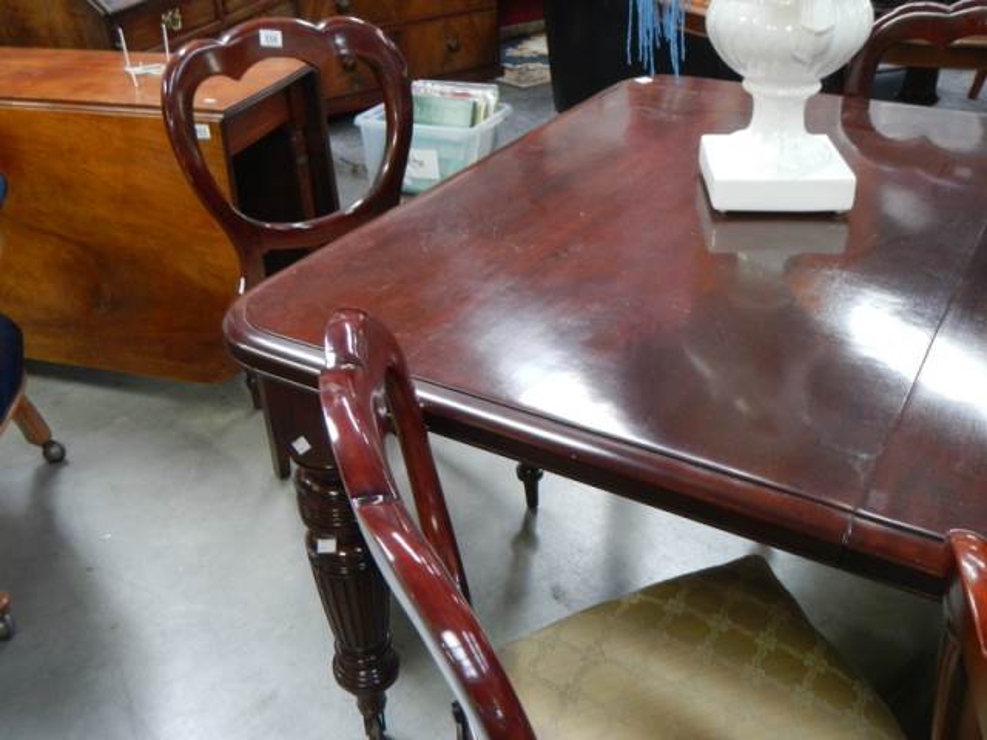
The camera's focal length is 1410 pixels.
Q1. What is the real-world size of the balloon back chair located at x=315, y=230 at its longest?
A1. I'd guess 3.2ft.

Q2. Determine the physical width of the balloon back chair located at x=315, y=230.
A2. That'd be about 1.3ft.

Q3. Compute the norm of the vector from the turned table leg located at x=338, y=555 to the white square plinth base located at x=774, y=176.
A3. Looks like 2.7ft.

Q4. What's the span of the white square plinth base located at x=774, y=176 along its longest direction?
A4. I'd put the white square plinth base located at x=774, y=176 at 0.8ft.

